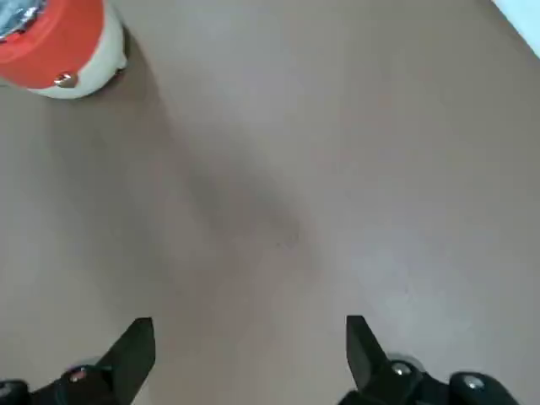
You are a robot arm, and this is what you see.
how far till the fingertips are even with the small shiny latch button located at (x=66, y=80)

28.5 cm

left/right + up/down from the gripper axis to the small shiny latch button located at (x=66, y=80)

25.7 cm left; 18.2 cm up

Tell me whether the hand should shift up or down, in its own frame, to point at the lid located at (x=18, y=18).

up

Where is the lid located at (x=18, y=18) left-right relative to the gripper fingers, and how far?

26.2 cm left

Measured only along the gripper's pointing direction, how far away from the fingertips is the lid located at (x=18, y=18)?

21.9 cm

